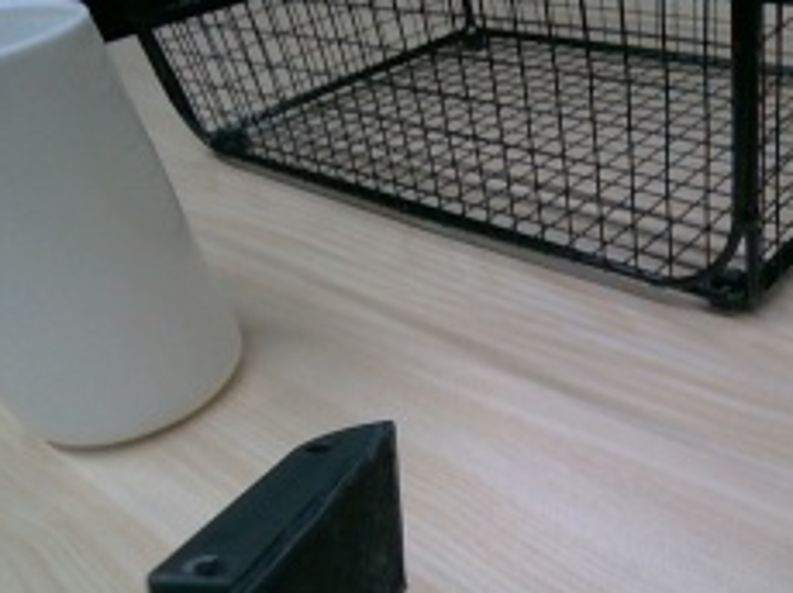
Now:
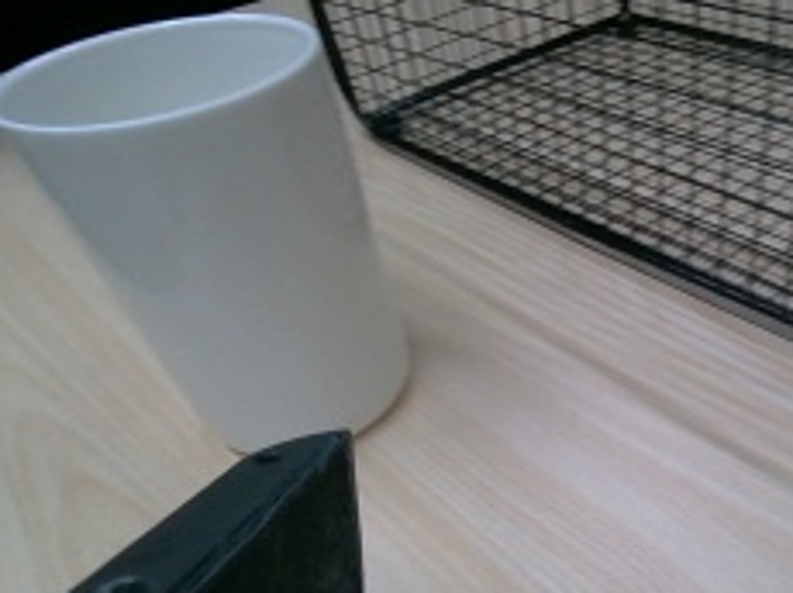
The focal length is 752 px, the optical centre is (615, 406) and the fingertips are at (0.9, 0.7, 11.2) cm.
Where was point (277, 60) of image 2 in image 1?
[33, 30]
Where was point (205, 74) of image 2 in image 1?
out of view
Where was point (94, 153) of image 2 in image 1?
out of view
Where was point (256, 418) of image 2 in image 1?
[83, 414]
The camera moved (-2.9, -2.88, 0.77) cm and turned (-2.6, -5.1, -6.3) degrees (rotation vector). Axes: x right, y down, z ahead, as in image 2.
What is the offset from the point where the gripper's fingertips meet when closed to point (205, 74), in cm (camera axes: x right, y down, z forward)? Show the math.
In image 1: out of view, so can't triangulate
Depth ≈ 20.5 cm
Right of the camera ≈ -11.3 cm
Down from the camera ≈ -9.2 cm
From the fingertips = (right, down, depth) − fingertips = (-11.3, -9.2, 20.5) − (0.9, 0.7, 11.2) = (-12.2, -9.9, 9.3) cm
Is that point where the fingertips would close? no
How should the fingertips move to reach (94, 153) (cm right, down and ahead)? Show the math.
In image 1: out of view, so can't triangulate
Depth ≈ 15.0 cm
Right of the camera = (x − centre x) × depth / focal length = (94 − 615) × 15.0 / 752 = -10.4 cm
Down from the camera = (y − centre y) × depth / focal length = (153 − 406) × 15.0 / 752 = -5.0 cm
From the fingertips = (right, down, depth) − fingertips = (-10.4, -5.0, 15.0) − (0.9, 0.7, 11.2) = (-11.3, -5.7, 3.8) cm
Is that point where the fingertips would close? no
